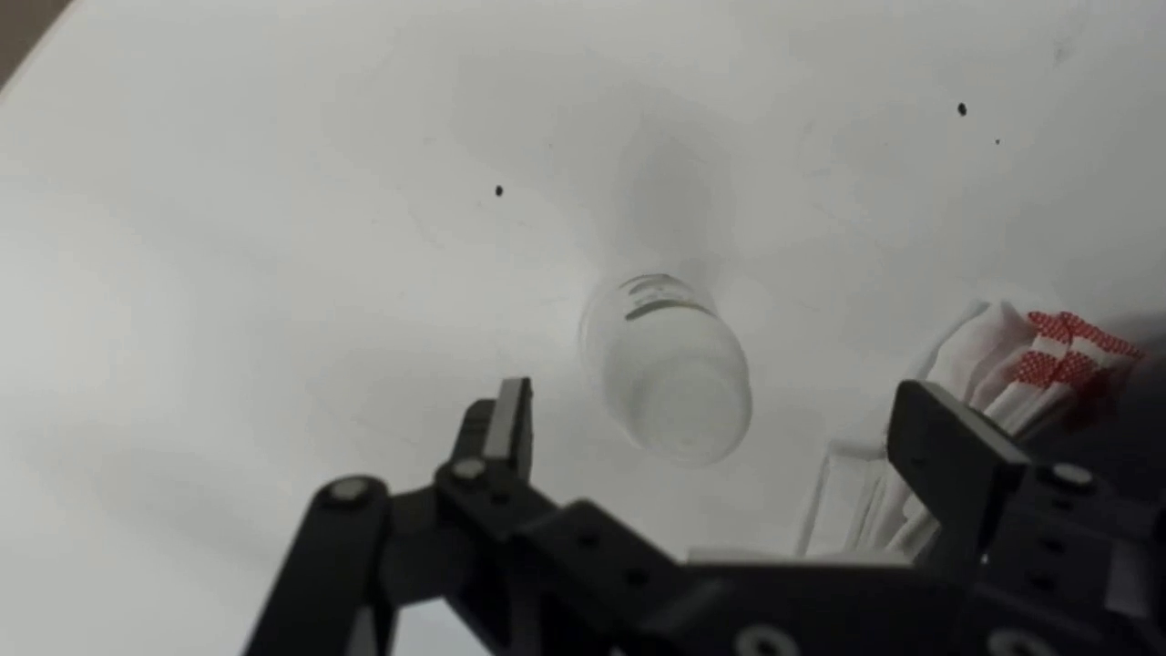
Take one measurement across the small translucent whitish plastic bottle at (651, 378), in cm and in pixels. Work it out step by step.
Physical span: about 3.3 cm
Edge pixels: (607, 407), (728, 329)
Span in the image = sqrt((728 - 607)^2 + (407 - 329)^2) = 144 px
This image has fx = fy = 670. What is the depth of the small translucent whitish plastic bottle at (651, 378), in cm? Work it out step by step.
Distance = focal length * physical span / span in the image = 670 * 3.3 / 144 = 15.4 cm
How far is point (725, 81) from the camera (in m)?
0.199
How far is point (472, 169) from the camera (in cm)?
20.6
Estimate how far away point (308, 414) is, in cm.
22.7
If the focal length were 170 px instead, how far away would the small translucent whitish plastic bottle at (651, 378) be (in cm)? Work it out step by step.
Distance = focal length * physical span / span in the image = 170 * 3.3 / 144 = 3.9 cm
